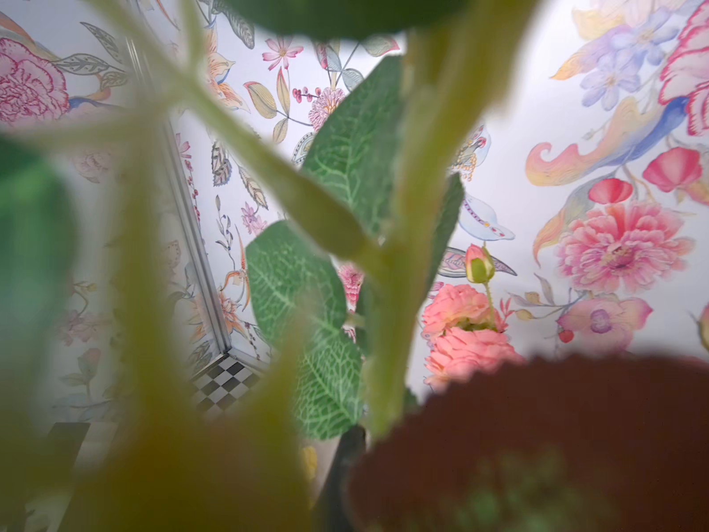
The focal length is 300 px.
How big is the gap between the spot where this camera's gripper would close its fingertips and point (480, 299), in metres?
0.43

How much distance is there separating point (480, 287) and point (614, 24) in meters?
0.33

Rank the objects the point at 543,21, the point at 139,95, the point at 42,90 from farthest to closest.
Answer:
the point at 139,95, the point at 42,90, the point at 543,21

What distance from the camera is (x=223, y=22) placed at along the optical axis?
1.795ft

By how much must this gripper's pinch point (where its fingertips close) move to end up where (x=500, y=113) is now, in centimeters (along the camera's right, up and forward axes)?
(18.4, 23.3, 27.3)

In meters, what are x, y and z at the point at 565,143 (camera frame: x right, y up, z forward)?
(0.260, 0.140, 0.346)

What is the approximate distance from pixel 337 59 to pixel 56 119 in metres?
0.56

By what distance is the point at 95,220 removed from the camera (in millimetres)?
669

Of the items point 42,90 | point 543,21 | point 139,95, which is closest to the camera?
point 543,21

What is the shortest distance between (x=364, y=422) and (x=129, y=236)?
2.723 ft

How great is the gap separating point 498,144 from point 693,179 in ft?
0.68

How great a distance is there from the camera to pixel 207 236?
32.69 inches

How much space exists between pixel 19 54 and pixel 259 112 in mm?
405

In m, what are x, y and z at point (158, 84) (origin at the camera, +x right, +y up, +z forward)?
(-0.450, 0.390, 0.698)

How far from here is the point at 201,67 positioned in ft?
2.03

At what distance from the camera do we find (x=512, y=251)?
0.43 meters

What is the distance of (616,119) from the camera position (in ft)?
1.03

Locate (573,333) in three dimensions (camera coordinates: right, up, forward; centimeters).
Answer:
(32.6, -9.3, 42.7)

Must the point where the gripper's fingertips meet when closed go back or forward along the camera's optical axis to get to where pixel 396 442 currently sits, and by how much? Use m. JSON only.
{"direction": "back", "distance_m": 0.018}

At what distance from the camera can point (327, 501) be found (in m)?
0.06

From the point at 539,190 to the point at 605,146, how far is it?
0.261 feet

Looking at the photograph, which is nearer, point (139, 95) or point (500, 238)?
point (500, 238)

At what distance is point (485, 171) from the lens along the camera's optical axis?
0.40 meters

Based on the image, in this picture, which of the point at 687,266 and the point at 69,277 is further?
the point at 69,277

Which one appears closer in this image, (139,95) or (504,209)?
(504,209)

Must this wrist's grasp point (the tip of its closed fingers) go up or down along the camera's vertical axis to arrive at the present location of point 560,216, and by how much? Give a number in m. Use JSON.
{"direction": "up", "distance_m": 0.109}

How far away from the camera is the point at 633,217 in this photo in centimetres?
34.0
